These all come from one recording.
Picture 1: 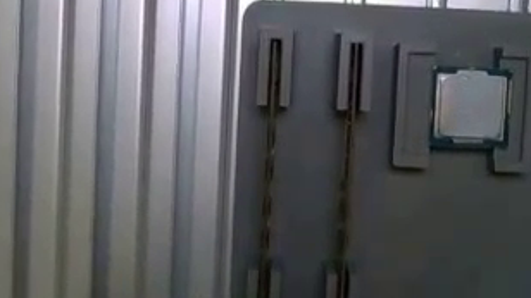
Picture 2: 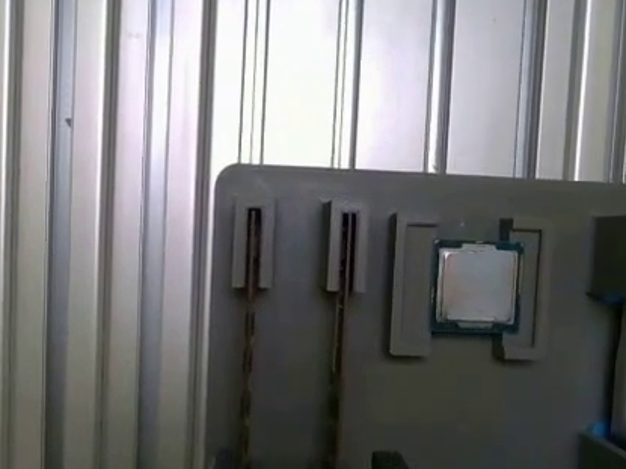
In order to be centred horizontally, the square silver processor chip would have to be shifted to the left.
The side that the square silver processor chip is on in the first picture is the right.
